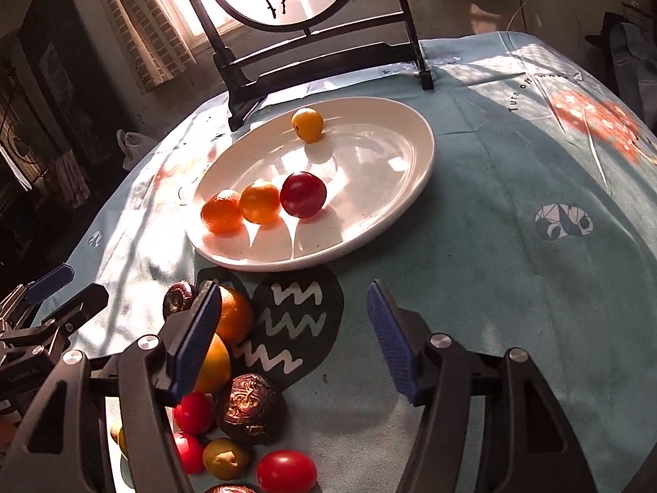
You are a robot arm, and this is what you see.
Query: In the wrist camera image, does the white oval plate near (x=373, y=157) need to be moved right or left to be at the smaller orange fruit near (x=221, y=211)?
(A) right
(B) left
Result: B
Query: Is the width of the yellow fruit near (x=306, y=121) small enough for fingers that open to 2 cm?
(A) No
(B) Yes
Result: A
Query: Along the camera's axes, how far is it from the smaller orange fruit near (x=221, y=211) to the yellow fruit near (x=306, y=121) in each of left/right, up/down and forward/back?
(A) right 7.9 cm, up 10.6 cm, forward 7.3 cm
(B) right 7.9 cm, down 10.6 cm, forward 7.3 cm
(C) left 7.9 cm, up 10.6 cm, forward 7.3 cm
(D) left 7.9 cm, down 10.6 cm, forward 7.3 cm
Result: A
